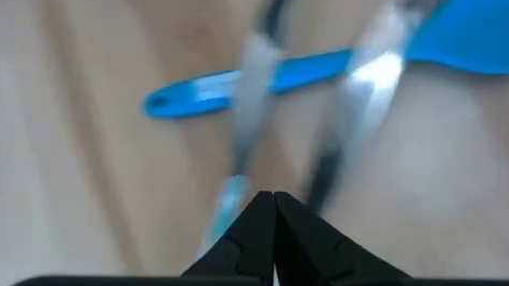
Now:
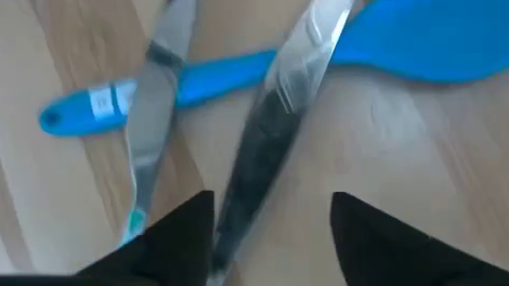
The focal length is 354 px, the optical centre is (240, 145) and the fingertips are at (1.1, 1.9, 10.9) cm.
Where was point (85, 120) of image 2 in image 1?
[187, 103]
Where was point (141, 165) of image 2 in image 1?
[240, 139]
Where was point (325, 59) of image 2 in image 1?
[400, 53]
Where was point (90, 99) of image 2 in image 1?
[191, 87]
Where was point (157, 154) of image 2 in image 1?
[255, 130]
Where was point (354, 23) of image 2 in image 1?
[425, 27]
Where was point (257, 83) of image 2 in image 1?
[336, 77]
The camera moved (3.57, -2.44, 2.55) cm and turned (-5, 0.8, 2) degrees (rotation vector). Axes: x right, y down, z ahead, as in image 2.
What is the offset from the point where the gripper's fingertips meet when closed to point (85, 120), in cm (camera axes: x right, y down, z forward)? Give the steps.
In image 1: (187, 103)
Lens distortion: small
Without the rotation = (187, 103) rotated by (5, -0.8, -2) degrees = (179, 73)
Shift in x = 179 - 85 = 94 px
Pixels from centre = 179 - 240 = -61 px
Depth = (focal length × move right - pixels from centre × move ahead) / shift = (354 × 3.57 - (-61) × 2.55) / 94 = (1263.78 - (-155.55)) / 94 = 1419.33 / 94 = 15.1 cm
Right of the camera = (x - centre x) × depth / focal length = (85 - 240) × 15.1 / 354 = -6.6 cm
Down from the camera = (y - centre y) × depth / focal length = (120 - 145) × 15.1 / 354 = -1.1 cm
From the fingertips = (right, down, depth) - fingertips = (-6.6, -1.1, 15.1) - (1.1, 1.9, 10.9) = (-7.7, -3.0, 4.2) cm
Would closing now pinch that exact spot? no
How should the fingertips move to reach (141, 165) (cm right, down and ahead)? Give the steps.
In image 1: (240, 139)
Lens distortion: small
Without the rotation = (240, 139) rotated by (5, -0.8, -2) degrees = (234, 108)
Shift in x = 234 - 141 = 93 px
Pixels from centre = 234 - 240 = -6 px
Depth = (focal length × move right - pixels from centre × move ahead) / shift = (354 × 3.57 - (-6) × 2.55) / 93 = (1263.78 - (-15.3)) / 93 = 1279.08 / 93 = 13.8 cm
Right of the camera = (x - centre x) × depth / focal length = (141 - 240) × 13.8 / 354 = -3.9 cm
Down from the camera = (y - centre y) × depth / focal length = (165 - 145) × 13.8 / 354 = 0.8 cm
From the fingertips = (right, down, depth) - fingertips = (-3.9, 0.8, 13.8) - (1.1, 1.9, 10.9) = (-5.0, -1.1, 2.9) cm
Would closing now pinch that exact spot? no
